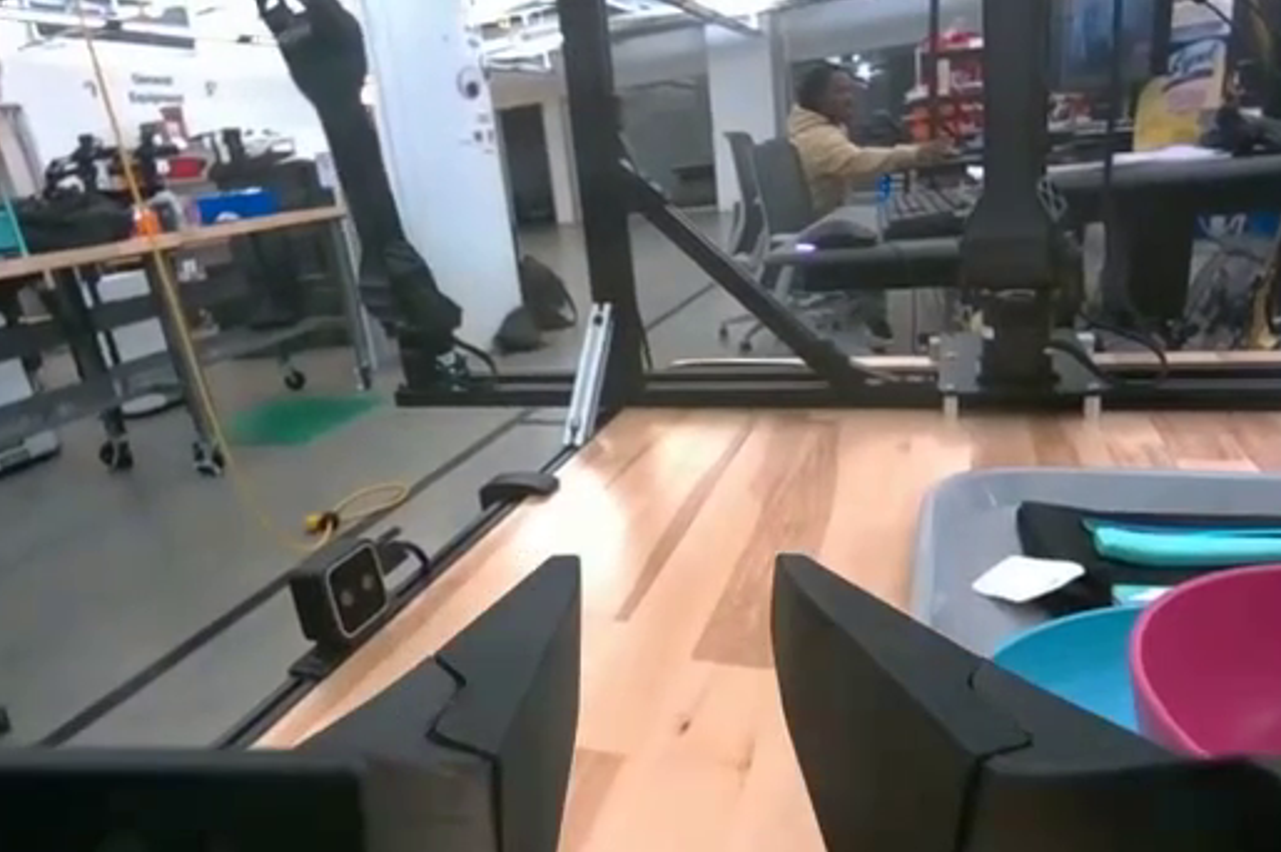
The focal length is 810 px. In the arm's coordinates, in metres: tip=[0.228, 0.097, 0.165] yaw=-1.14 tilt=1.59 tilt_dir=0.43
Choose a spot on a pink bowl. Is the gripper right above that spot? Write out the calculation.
Pink bowl: at (1262, 643)
Spot straight below the gripper: below the image
Error right in the image ~ 0.198 m
Error up in the image ~ 0.128 m
Image right, in the arm's axes = (cos(yaw), sin(yaw)) = (cos(-1.14), sin(-1.14)) = (0.418, -0.909)
Image up, in the arm's axes = (-sin(yaw), cos(yaw)) = (0.909, 0.418)
Move = error right * image right + error up * image up = 0.198 * (0.418, -0.909) + 0.128 * (0.909, 0.418) = (0.199, -0.126) m
Target = tip + move = (0.228, 0.097) + (0.199, -0.126) = (0.427, -0.029) m
Distance to move = sqrt(0.199**2 + (-0.126)**2) = 0.236 m
Lined up (within 0.02 m)? 0.236 >= 0.02, so no
